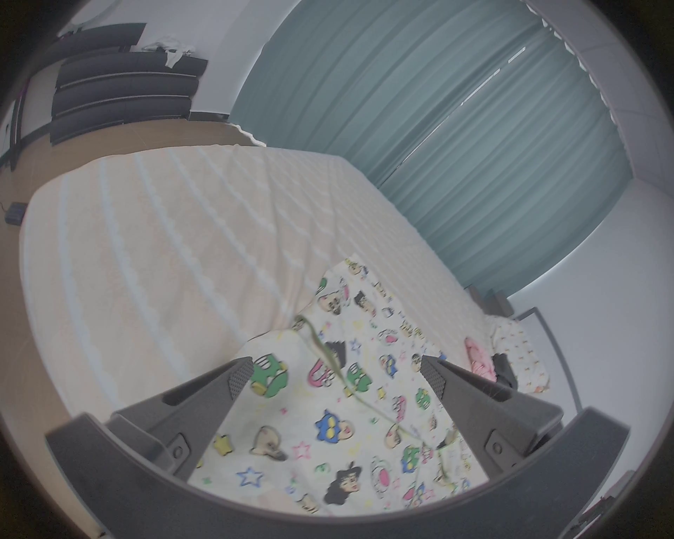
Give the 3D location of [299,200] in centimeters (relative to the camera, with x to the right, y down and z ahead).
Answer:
(-9.6, -18.0, 45.4)

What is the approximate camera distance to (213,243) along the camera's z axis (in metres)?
0.235

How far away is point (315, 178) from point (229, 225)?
1.432 ft

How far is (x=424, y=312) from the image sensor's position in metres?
0.542

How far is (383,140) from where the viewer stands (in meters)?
1.151

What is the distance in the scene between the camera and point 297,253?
1.091 feet

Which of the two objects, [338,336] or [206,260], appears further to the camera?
[338,336]

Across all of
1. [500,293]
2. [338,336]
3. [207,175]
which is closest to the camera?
[338,336]

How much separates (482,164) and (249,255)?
1.588 meters

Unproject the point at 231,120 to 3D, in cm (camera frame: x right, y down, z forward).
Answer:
(-107.2, -151.8, 136.8)

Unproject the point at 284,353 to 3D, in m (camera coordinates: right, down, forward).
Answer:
(-0.061, 0.099, 0.199)

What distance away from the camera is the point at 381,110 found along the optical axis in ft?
3.395

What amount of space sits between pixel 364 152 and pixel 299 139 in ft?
1.866

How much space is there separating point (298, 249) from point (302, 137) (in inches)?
57.29

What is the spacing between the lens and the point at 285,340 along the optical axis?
210 millimetres

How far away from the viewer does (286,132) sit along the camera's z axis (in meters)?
1.317

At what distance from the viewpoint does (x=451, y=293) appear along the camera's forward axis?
0.906 meters

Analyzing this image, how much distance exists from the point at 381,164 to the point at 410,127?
353mm

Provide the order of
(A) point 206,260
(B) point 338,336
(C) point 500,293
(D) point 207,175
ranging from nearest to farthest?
(A) point 206,260 → (B) point 338,336 → (D) point 207,175 → (C) point 500,293

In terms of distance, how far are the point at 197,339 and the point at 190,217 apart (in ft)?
0.617

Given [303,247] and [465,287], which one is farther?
[465,287]

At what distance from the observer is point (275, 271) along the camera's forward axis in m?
0.277

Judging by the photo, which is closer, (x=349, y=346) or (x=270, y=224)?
(x=349, y=346)
